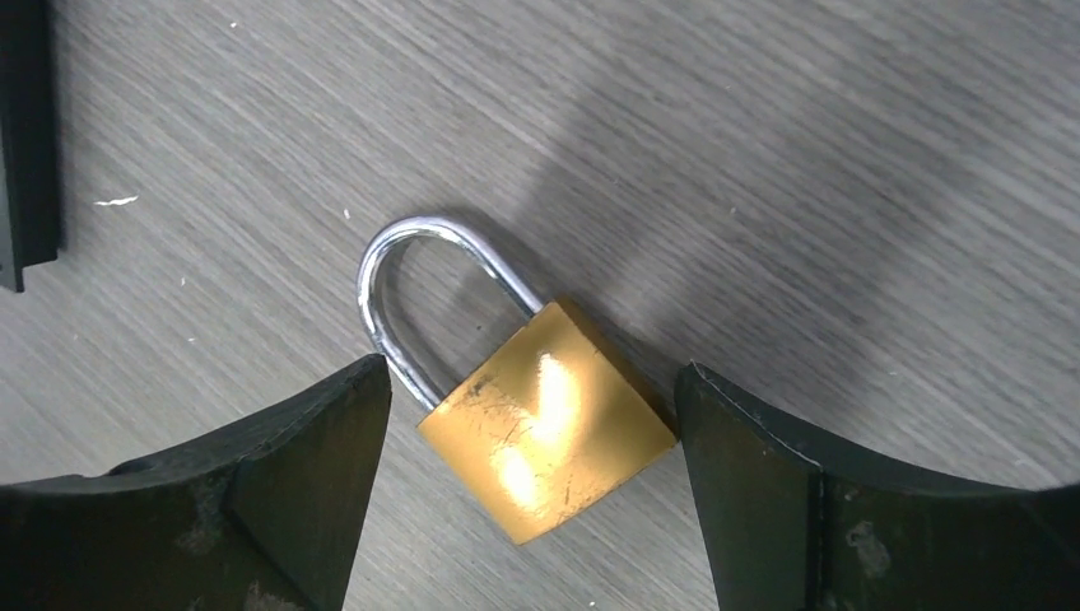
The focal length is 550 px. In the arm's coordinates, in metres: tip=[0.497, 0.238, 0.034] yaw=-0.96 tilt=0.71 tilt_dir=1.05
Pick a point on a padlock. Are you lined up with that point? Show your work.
Padlock: at (549, 429)
Where the gripper would land, going straight down: (531, 369)
Offset right in the image ~ 0.006 m
Offset up in the image ~ -0.016 m
Image right, in the arm's axes = (cos(yaw), sin(yaw)) = (cos(-0.96), sin(-0.96)) = (0.574, -0.819)
Image up, in the arm's axes = (-sin(yaw), cos(yaw)) = (0.819, 0.574)
Move = offset right * image right + offset up * image up = 0.006 * (0.574, -0.819) + (-0.016) * (0.819, 0.574) = (-0.010, -0.014) m
New position = tip + move = (0.497, 0.238) + (-0.010, -0.014) = (0.487, 0.224) m
Length of the move = sqrt((-0.010)**2 + (-0.014)**2) = 0.017 m
Lined up (within 0.02 m)? 0.017 < 0.02, so yes
